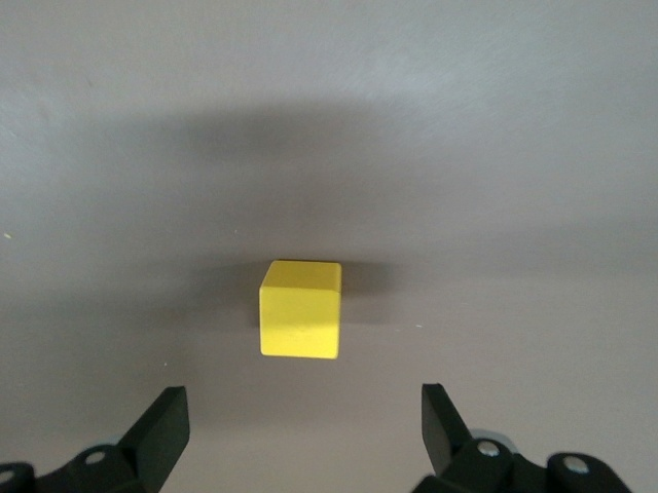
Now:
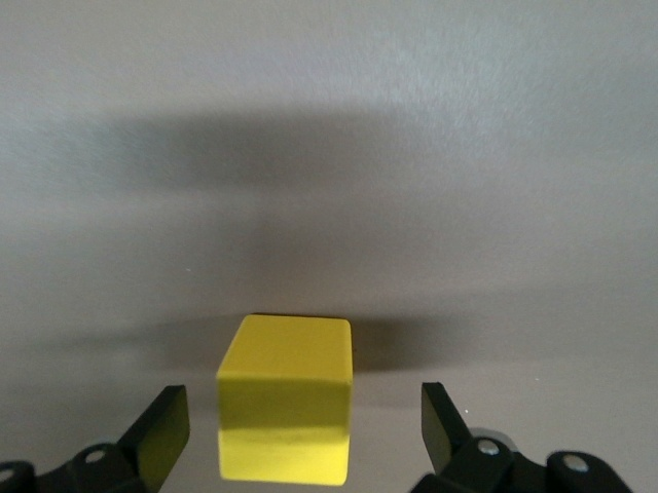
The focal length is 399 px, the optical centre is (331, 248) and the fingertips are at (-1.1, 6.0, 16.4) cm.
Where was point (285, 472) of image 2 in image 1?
[300, 350]
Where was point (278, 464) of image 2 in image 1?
[295, 344]
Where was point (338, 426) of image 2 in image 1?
[332, 320]
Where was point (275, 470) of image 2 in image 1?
[294, 349]
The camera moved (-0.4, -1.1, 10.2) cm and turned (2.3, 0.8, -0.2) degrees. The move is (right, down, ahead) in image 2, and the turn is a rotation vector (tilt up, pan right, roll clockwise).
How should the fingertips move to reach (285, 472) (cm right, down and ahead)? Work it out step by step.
Match in image 1: (300, 350)
Lens distortion: small
Corrected for the turn = (300, 350) rotated by (-2.3, -0.8, 0.2) degrees = (294, 367)
Shift in y = 367 - 472 = -105 px
Pixels from centre = 367 - 248 = 119 px
Depth = (focal length * move down - pixels from centre * move ahead) / shift = (399 * (-1.1) - 119 * 10.2) / (-105) = (-438.9 - 1213.8) / (-105) = -1652.7 / (-105) = 15.7 cm
Right of the camera = (x - centre x) * depth / focal length = (285 - 331) * 15.7 / 399 = -1.8 cm
Down from the camera = (y - centre y) * depth / focal length = (472 - 248) * 15.7 / 399 = 8.8 cm
Offset = (right, down, depth) - fingertips = (-1.8, 8.8, 15.7) - (-1.1, 6.0, 16.4) = (-0.7, 2.8, -0.7) cm
Between the fingers? no
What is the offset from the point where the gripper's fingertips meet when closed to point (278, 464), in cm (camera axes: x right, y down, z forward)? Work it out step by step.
Match in image 1: (295, 344)
Lens distortion: small
Corrected for the turn = (295, 344) rotated by (-2.3, -0.8, 0.2) degrees = (289, 361)
Shift in y = 361 - 464 = -103 px
Pixels from centre = 361 - 248 = 113 px
Depth = (focal length * move down - pixels from centre * move ahead) / shift = (399 * (-1.1) - 113 * 10.2) / (-103) = (-438.9 - 1152.6) / (-103) = -1591.5 / (-103) = 15.5 cm
Right of the camera ≈ -2.1 cm
Down from the camera ≈ 8.6 cm
Offset = (right, down, depth) - fingertips = (-2.1, 8.6, 15.5) - (-1.1, 6.0, 16.4) = (-1.0, 2.6, -0.9) cm
Between the fingers? no
